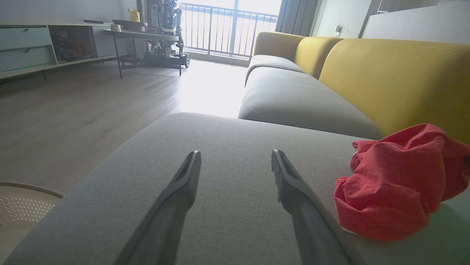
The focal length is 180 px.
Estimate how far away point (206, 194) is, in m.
0.26
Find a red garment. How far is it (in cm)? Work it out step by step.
Position in the image: (410, 166)
Edge pixels: (391, 134), (416, 231)
Size in pixels = √((416 − 391)² + (231 − 134)²) = 100 px
Actual size ≈ 13.5 cm
Depth = focal length × actual size / size in pixels = 180 × 13.5 / 100 = 24.3 cm
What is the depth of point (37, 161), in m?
0.77
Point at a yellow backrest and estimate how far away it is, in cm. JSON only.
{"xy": [402, 78], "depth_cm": 66.9}
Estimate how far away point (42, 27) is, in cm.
132.9
